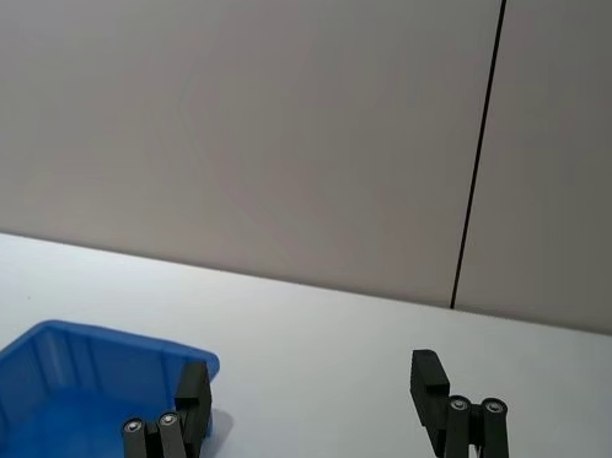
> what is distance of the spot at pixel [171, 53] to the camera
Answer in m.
0.570 meters
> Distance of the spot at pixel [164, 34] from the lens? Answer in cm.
56.4 centimeters
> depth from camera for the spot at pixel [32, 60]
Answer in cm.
61.6 centimeters
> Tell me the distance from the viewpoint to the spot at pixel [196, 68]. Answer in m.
0.568 meters
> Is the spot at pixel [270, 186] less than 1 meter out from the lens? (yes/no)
Yes
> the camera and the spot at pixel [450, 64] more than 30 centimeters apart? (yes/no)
Yes
